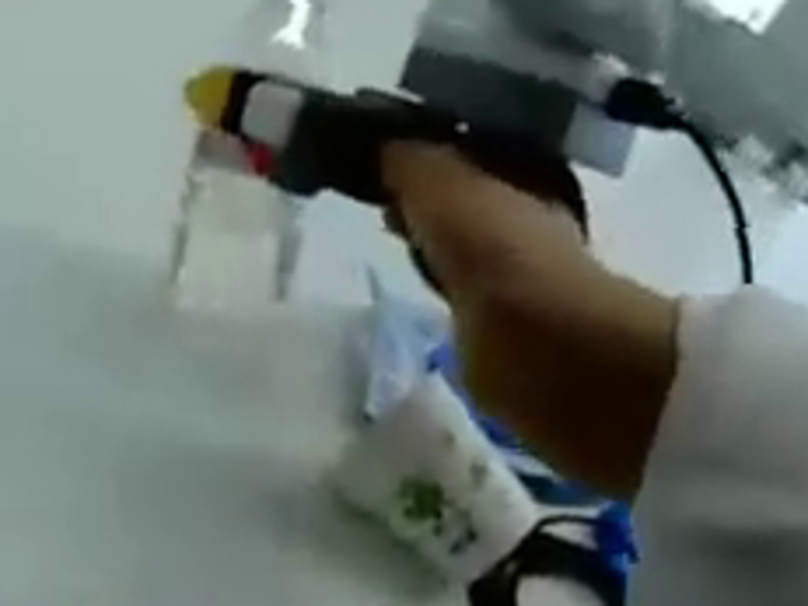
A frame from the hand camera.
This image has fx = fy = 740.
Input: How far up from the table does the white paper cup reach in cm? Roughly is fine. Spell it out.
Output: seven centimetres
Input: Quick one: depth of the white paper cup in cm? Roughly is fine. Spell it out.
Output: thirty-one centimetres
